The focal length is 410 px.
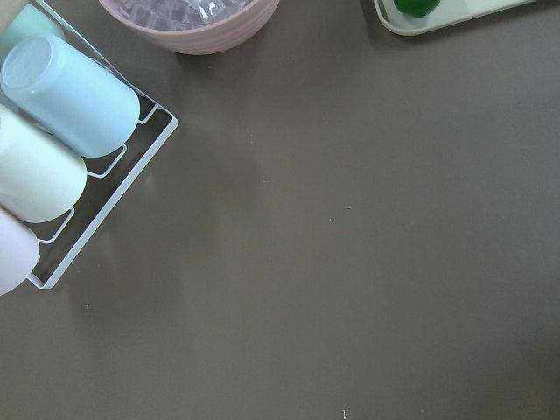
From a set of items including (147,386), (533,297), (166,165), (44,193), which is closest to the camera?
(44,193)

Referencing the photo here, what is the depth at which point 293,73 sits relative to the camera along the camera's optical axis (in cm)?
43.7

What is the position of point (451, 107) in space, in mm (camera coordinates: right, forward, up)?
(172, 409, 106)

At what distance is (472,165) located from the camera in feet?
1.301

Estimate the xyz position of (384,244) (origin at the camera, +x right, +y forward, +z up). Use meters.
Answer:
(0.101, 0.394, -0.031)

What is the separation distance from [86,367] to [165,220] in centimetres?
16.8

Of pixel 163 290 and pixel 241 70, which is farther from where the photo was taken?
pixel 241 70

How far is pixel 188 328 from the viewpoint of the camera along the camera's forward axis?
1.328ft

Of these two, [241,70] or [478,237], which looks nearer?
[478,237]

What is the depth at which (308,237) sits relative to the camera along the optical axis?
405mm

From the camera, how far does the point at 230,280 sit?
1.337ft

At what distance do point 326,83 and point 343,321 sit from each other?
0.244 meters

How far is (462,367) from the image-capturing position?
36.7 centimetres

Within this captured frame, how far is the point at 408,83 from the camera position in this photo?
419 millimetres

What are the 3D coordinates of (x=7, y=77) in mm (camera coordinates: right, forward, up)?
(-197, 291, 97)

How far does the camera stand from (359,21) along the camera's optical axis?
0.437 m

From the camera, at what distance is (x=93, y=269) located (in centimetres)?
42.8

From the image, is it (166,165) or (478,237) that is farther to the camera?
(166,165)

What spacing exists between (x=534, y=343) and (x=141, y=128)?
0.440 m

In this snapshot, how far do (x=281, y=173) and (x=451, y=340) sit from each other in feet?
0.744

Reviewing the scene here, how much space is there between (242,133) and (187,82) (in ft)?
0.291

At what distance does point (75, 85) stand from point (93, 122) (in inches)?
1.28

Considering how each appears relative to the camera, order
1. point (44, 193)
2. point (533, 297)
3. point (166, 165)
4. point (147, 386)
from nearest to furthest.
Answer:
point (44, 193)
point (533, 297)
point (147, 386)
point (166, 165)
